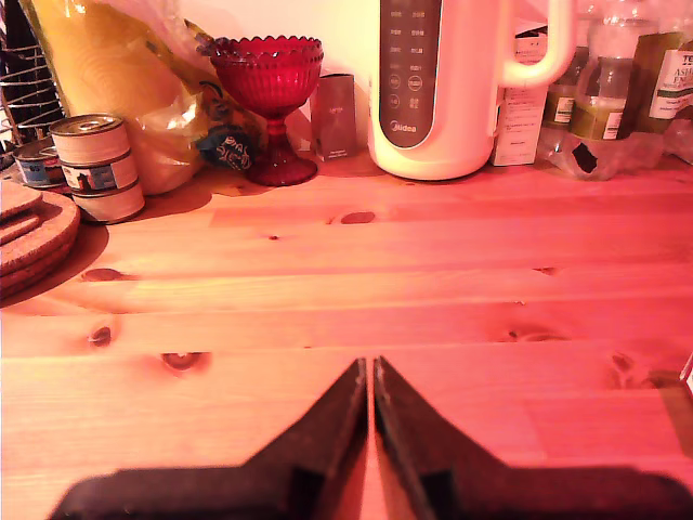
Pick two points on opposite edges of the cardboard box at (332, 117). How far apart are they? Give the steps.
Real size ≈ 5.9 cm
Edges: (311, 118), (355, 116)
Apparent size = sqrt((355 - 311)^2 + (118 - 116)^2) = 44 px
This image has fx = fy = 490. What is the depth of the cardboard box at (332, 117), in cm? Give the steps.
Distance = focal length * real size / apparent size = 490 * 5.9 / 44 = 65.7 cm
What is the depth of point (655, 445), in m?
0.27
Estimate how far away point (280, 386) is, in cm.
31.6
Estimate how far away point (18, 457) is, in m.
0.28
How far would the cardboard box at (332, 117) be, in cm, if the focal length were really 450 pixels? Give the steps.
Distance = focal length * real size / apparent size = 450 * 5.9 / 44 = 60.3 cm
